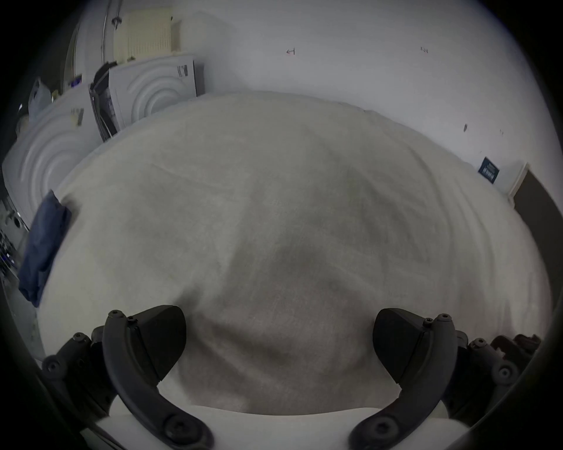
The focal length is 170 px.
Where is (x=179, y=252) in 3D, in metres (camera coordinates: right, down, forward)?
(-0.069, 0.018, 0.099)

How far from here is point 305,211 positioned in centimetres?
12.5

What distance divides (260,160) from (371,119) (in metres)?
0.47

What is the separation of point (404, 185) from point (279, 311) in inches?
7.69

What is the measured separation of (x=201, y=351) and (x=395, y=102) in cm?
99.5

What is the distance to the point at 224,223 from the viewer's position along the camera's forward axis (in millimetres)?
115

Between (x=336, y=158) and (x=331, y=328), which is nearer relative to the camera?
(x=331, y=328)

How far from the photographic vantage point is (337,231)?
4.53 inches

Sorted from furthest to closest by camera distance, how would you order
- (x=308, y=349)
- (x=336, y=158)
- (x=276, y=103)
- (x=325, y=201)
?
1. (x=276, y=103)
2. (x=336, y=158)
3. (x=325, y=201)
4. (x=308, y=349)

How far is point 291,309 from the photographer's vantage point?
0.268 feet

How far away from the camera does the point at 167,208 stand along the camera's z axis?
12.3 cm

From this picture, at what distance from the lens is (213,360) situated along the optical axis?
6.2cm

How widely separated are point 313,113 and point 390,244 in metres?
0.36

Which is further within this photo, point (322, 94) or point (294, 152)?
point (322, 94)

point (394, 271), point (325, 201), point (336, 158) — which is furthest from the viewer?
point (336, 158)

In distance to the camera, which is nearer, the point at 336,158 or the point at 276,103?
the point at 336,158

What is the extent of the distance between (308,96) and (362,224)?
744 mm

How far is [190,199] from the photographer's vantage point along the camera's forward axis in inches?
5.13

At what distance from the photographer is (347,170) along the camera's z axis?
167mm

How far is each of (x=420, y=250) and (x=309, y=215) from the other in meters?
0.10

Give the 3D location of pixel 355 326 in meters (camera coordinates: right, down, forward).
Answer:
(0.040, 0.055, 0.075)

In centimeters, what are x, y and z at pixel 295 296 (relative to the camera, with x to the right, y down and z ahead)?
(0.8, 3.9, 8.6)

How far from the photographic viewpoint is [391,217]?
0.414 ft
